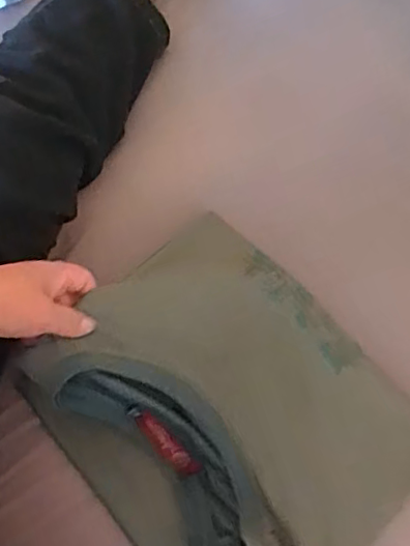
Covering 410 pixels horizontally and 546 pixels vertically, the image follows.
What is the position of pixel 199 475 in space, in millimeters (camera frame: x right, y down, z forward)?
(-6, 154, 482)

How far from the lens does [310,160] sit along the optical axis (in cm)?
65.3

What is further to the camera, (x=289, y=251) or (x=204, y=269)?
(x=289, y=251)

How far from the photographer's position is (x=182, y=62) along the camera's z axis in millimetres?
670

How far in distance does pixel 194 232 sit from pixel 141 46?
20.6 centimetres

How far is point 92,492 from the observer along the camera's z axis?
0.510 meters

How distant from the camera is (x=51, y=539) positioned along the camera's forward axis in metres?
0.495

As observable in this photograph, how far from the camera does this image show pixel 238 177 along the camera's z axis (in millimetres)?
645

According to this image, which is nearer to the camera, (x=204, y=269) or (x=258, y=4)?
(x=204, y=269)

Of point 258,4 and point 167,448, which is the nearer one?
point 167,448

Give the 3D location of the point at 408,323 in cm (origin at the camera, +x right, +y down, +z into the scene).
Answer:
(18.9, 4.7, 61.6)

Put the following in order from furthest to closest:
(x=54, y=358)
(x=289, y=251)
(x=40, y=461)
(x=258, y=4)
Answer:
(x=258, y=4), (x=289, y=251), (x=40, y=461), (x=54, y=358)

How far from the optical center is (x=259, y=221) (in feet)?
2.108

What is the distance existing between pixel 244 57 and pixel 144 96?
0.120 m

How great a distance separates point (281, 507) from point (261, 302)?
0.158 meters

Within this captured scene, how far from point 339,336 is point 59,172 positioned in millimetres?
278

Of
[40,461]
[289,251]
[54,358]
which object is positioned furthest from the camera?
[289,251]

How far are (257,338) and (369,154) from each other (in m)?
0.263

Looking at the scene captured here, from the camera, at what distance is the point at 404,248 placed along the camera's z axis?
0.633 metres

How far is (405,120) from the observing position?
67.2cm

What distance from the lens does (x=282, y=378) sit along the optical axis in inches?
19.53

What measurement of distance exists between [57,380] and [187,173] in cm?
27.2

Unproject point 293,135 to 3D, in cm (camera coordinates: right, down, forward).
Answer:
(9.1, -14.5, 65.9)
